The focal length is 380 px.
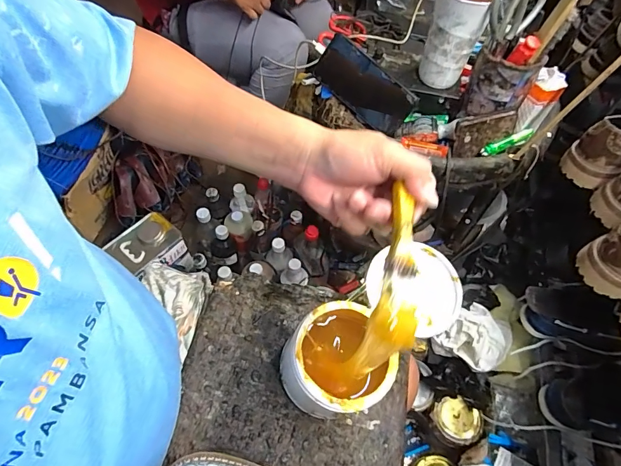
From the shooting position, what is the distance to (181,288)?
0.478m

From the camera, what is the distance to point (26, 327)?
0.209 m

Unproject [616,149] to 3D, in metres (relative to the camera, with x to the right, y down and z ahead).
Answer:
(0.439, -0.120, 0.548)

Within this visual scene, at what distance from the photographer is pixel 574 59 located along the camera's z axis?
2.666ft

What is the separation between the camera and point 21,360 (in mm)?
210

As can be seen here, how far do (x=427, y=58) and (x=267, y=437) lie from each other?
1.765 ft

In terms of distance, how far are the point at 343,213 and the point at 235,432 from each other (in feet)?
0.822

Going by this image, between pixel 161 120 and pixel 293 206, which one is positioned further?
pixel 293 206

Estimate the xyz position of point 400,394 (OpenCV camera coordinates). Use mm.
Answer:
(107, 191, 452)

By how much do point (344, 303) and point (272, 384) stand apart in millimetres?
123

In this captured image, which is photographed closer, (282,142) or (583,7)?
(282,142)

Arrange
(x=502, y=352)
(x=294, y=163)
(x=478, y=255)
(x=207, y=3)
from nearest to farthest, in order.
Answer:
1. (x=294, y=163)
2. (x=502, y=352)
3. (x=478, y=255)
4. (x=207, y=3)

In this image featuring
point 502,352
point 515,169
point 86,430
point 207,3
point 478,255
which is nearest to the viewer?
point 86,430

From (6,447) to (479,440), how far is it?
786mm

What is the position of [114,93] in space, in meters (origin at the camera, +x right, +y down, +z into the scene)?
(-0.163, -0.117, 0.318)

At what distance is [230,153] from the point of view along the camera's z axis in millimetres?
360

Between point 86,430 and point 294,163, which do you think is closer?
point 86,430

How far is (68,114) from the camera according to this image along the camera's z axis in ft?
0.965

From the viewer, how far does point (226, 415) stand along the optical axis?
396 mm

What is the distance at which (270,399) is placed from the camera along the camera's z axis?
0.415 meters

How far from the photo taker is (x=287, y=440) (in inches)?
15.54

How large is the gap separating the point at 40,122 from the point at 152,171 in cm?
86.4

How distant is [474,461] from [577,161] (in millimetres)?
561
